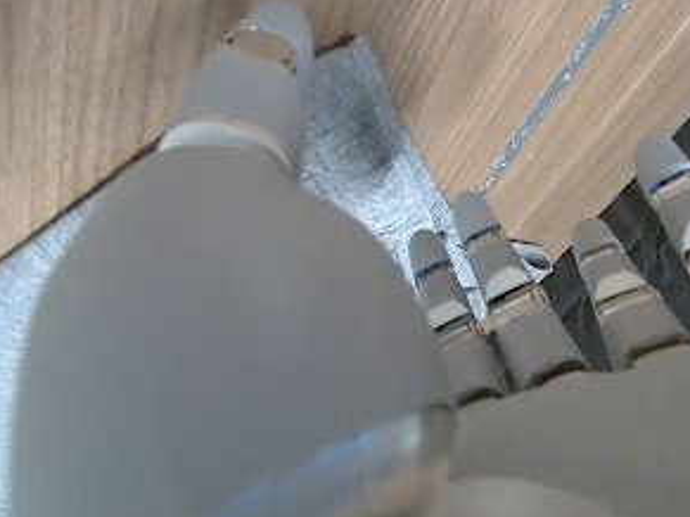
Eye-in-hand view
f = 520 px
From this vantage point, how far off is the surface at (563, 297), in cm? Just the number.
56.2
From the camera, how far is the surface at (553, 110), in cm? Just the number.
29.9
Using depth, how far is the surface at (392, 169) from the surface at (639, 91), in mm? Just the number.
224
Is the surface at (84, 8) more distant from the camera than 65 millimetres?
Yes.
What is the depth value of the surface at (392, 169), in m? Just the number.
0.232
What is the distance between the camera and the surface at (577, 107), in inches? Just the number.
12.3
